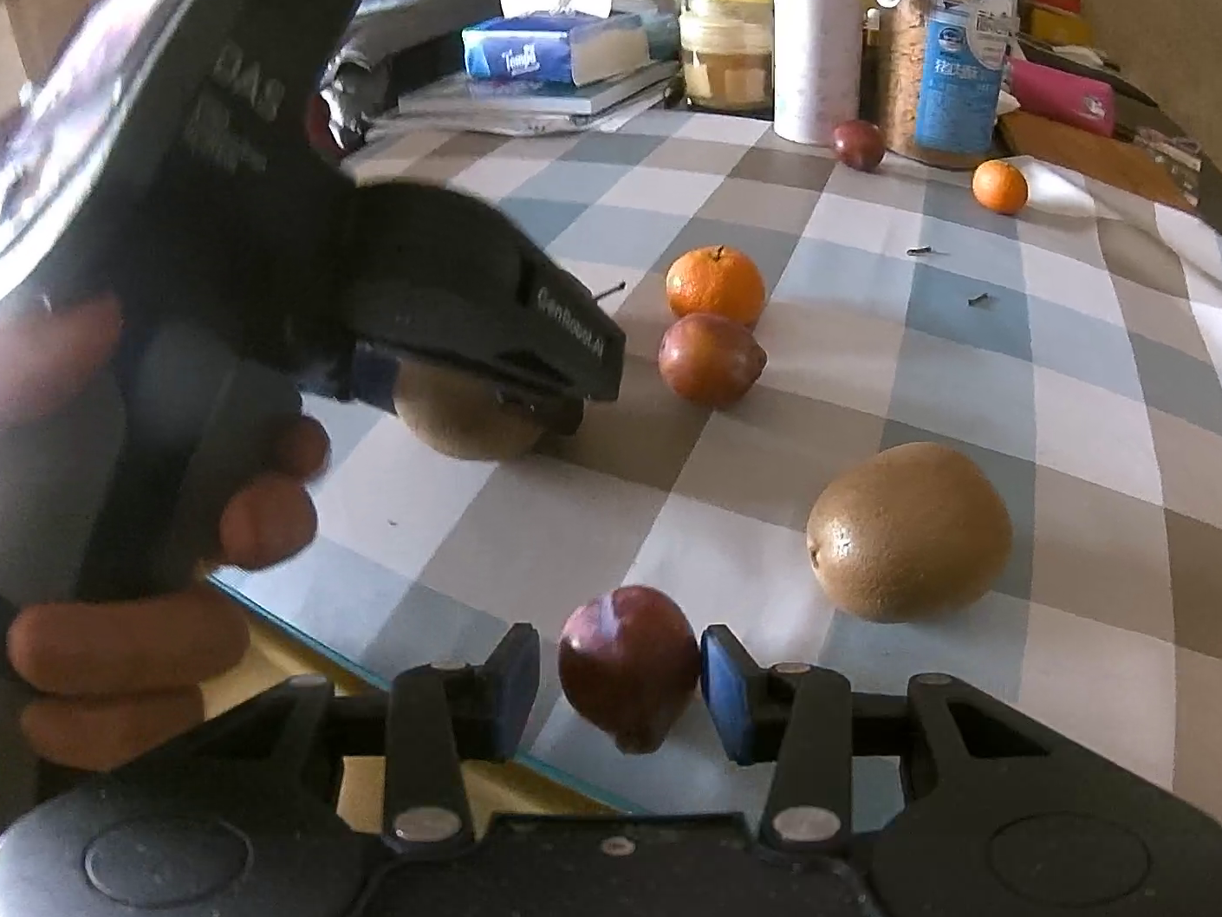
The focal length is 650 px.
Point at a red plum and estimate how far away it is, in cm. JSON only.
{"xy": [629, 665], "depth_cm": 12.0}
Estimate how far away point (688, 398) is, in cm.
23.1
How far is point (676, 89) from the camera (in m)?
0.510
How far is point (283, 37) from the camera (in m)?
0.071
